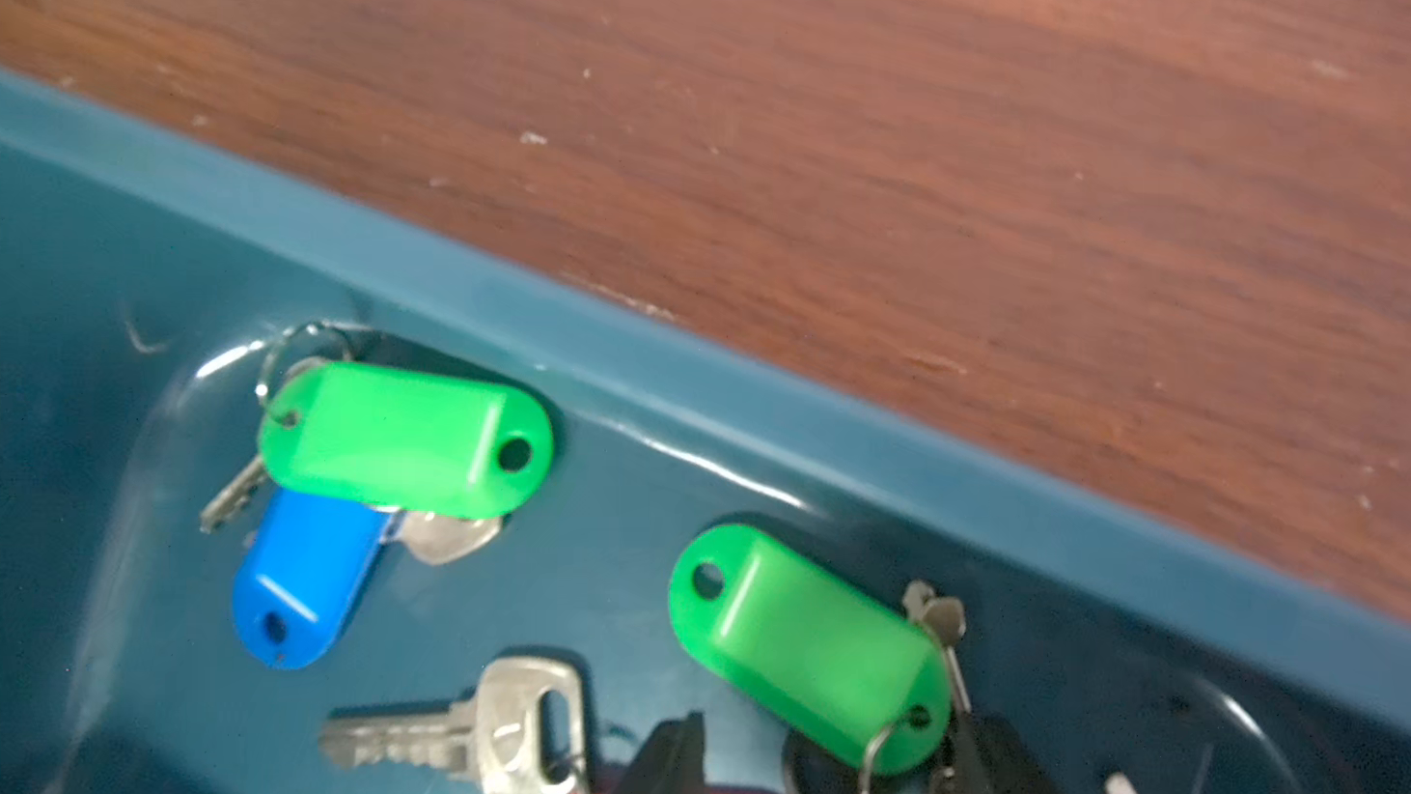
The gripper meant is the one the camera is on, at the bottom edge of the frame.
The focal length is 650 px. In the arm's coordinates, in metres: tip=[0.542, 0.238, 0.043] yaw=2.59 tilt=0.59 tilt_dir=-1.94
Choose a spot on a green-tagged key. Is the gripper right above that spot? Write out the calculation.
Green-tagged key: at (769, 620)
Going straight down, the gripper lands at: (807, 730)
Offset right in the image ~ -0.007 m
Offset up in the image ~ 0.016 m
Image right, in the arm's axes = (cos(yaw), sin(yaw)) = (cos(2.59), sin(2.59)) = (-0.852, 0.524)
Image up, in the arm's axes = (-sin(yaw), cos(yaw)) = (-0.524, -0.852)
Move = offset right * image right + offset up * image up = -0.007 * (-0.852, 0.524) + 0.016 * (-0.524, -0.852) = (-0.002, -0.017) m
Target = tip + move = (0.542, 0.238) + (-0.002, -0.017) = (0.540, 0.221) m
Length of the move = sqrt((-0.002)**2 + (-0.017)**2) = 0.017 m
Lined up (within 0.02 m)? 0.017 < 0.02, so yes
